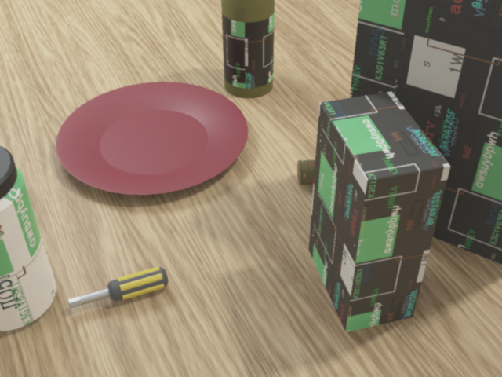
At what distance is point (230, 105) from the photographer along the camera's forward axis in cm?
77.6

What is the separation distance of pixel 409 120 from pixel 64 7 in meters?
0.706

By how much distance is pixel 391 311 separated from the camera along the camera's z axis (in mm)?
541

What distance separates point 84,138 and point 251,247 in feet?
0.817

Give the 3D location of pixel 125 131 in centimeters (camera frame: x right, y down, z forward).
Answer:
(-14.5, -6.6, 75.6)

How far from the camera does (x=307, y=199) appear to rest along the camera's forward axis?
2.202 feet

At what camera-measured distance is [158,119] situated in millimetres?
774

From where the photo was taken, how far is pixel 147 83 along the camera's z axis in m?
0.814

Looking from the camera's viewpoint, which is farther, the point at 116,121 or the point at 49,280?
the point at 116,121

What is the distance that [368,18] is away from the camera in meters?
0.534

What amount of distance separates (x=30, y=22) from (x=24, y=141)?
0.308 metres

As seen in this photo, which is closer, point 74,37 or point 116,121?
point 116,121

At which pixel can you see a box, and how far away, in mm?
(373, 207), 454 mm

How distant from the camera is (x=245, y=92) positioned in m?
0.809

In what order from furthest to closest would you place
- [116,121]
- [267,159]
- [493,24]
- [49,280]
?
1. [116,121]
2. [267,159]
3. [49,280]
4. [493,24]

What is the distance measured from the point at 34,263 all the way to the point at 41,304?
0.045m

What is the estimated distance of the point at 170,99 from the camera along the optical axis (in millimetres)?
797

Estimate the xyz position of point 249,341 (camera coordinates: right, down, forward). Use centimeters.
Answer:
(-0.1, 12.6, 53.8)
